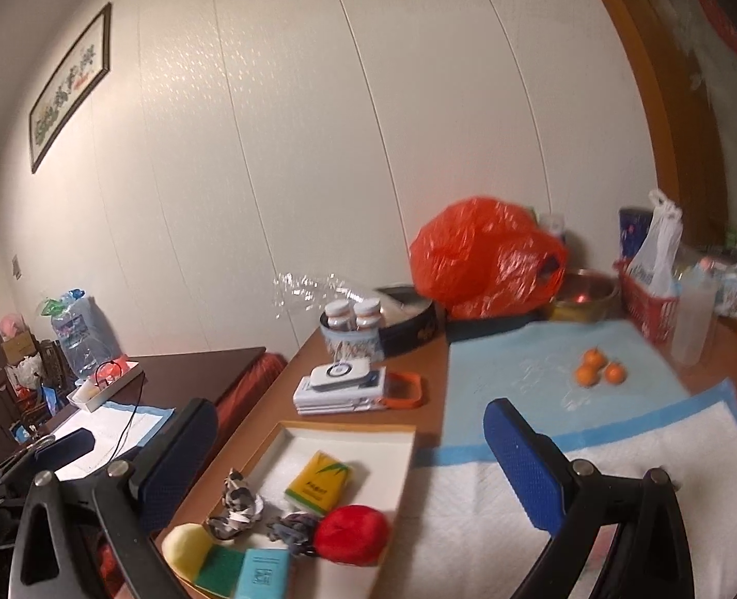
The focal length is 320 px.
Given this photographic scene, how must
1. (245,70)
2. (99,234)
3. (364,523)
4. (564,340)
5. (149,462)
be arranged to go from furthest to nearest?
(99,234)
(245,70)
(564,340)
(364,523)
(149,462)

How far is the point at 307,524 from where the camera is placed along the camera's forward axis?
269 mm

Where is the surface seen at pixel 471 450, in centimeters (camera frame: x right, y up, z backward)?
(13.1, -18.7, -35.2)

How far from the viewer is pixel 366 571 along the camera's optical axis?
22.2 centimetres

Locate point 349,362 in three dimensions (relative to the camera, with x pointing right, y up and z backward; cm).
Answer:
(-3.1, -10.3, -52.1)

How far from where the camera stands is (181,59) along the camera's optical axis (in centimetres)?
70.6

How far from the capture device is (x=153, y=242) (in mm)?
985

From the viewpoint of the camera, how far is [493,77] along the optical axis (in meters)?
0.61

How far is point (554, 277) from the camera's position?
51.0 cm

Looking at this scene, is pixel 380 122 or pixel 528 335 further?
pixel 380 122

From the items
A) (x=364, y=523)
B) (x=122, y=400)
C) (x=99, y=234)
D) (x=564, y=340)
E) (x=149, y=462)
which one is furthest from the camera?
(x=99, y=234)

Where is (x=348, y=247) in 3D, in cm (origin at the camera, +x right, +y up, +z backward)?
(-5.3, 14.0, -84.8)

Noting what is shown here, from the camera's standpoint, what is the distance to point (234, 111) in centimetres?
75.9

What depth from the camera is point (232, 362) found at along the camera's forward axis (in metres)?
0.93

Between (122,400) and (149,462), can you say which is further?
(122,400)

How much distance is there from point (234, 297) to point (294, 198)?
0.39 metres

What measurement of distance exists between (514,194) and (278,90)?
0.68m

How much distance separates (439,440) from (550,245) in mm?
382

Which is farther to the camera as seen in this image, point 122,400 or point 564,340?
point 122,400

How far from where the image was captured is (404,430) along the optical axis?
38.4cm

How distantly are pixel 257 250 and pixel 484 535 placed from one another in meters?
0.89

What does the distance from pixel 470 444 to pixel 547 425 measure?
0.11 m

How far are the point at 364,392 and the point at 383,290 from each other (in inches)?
16.06
